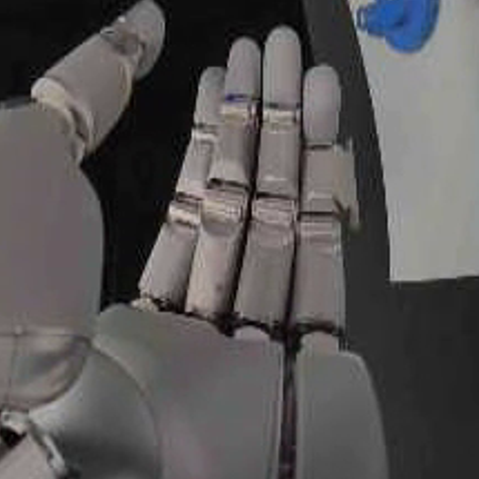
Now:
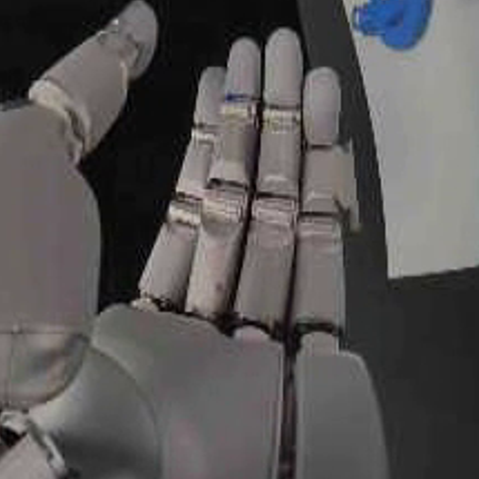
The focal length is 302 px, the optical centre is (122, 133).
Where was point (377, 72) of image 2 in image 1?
[382, 73]
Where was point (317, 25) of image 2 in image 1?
[320, 23]
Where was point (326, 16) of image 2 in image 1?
[329, 14]
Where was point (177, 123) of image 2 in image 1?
[177, 123]
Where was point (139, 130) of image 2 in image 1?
[141, 127]
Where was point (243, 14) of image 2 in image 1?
[252, 11]
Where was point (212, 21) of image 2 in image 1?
[215, 17]
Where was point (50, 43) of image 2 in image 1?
[52, 40]
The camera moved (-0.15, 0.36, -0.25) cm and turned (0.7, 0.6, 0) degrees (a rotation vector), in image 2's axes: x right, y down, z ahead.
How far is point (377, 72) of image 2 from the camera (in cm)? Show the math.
Same point in image 1: (382, 73)
Lens distortion: too large to triangulate
Depth ≈ 18.4 cm
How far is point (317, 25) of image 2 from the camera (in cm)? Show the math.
Same point in image 1: (320, 23)
Lens distortion: too large to triangulate
Depth ≈ 32.4 cm
